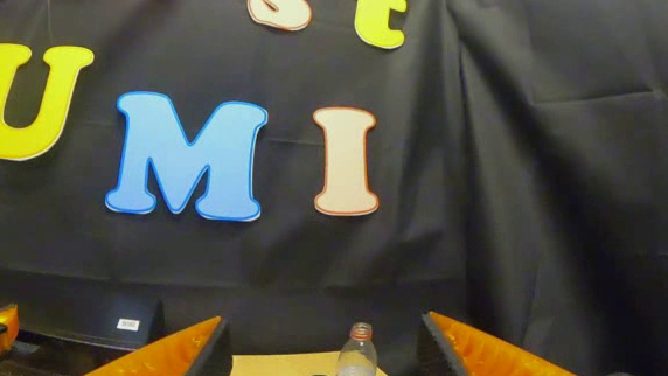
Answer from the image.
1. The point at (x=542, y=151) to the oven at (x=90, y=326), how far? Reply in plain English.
approx 0.991 metres
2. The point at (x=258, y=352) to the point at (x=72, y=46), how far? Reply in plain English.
approx 0.866 metres
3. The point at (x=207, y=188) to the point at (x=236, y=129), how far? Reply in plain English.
approx 0.156 metres
